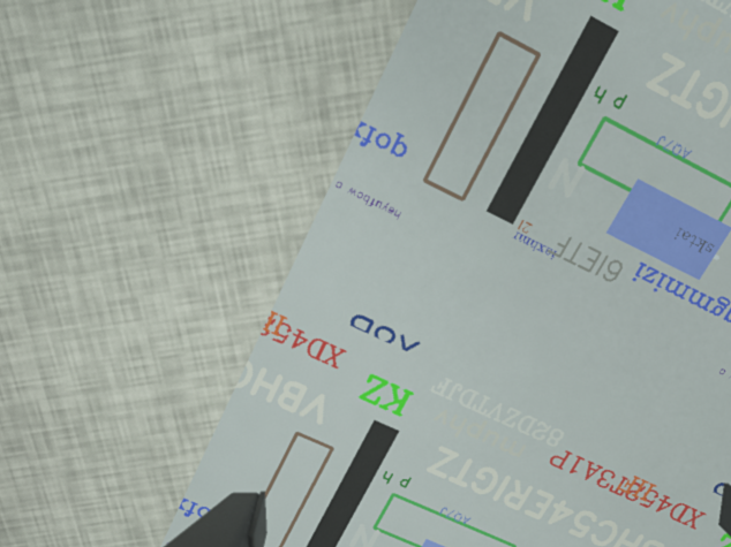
What lateral offset do the fingertips have to make up to be aligned with the sheet of paper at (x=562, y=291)?
0.033 m to the right
What lateral offset do the fingertips have to make up to be aligned with the spot at (x=678, y=367)?
0.071 m to the right
What lateral offset do the fingertips have to make up to be aligned with the spot at (x=363, y=399)?
0.027 m to the left
What lateral offset do the fingertips have to make up to be aligned with the spot at (x=587, y=91)?
0.035 m to the right
How far does the hand need to go straight ahead to be even with the sheet of paper?
About 0.058 m
